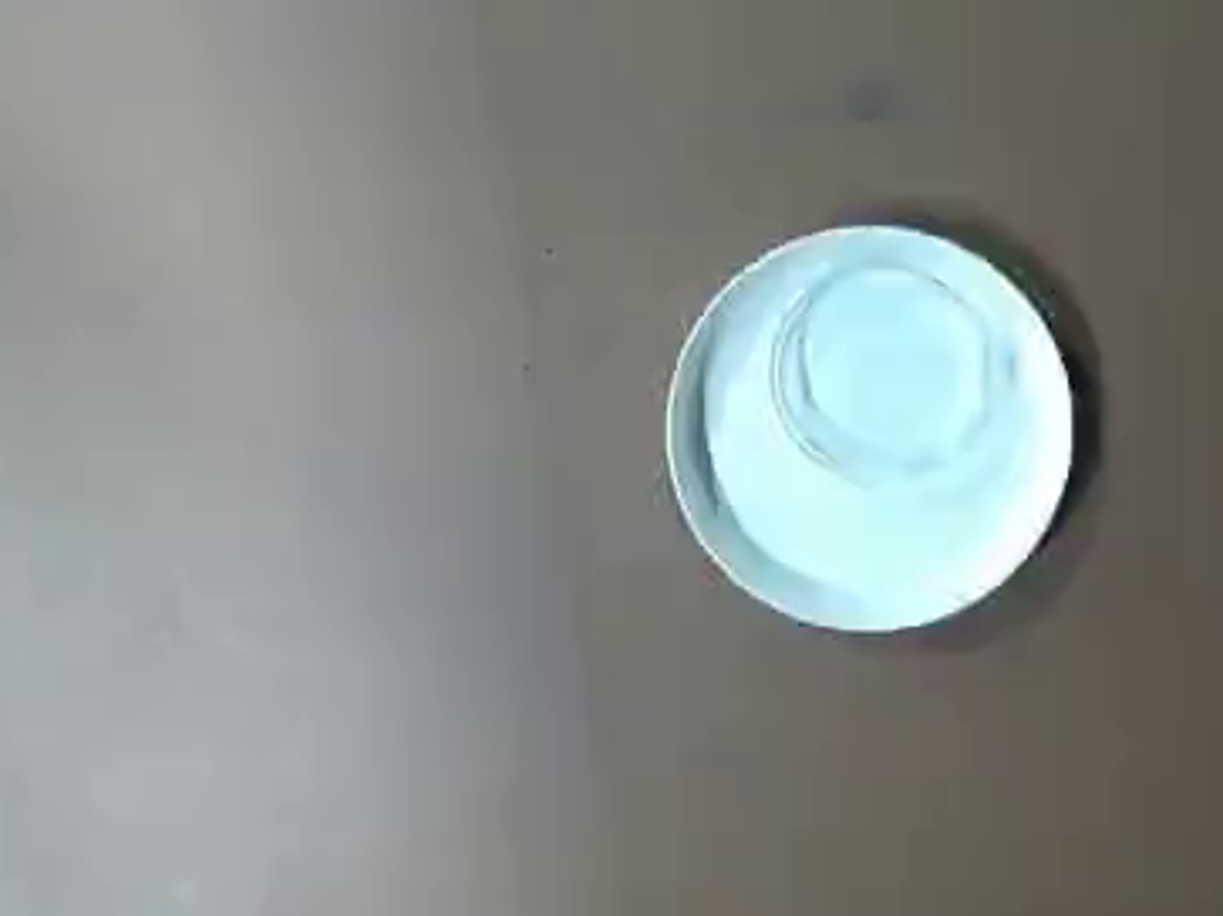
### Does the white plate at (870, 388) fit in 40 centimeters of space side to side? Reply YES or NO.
YES.

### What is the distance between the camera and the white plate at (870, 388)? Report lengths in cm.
Approx. 60.4 centimeters.

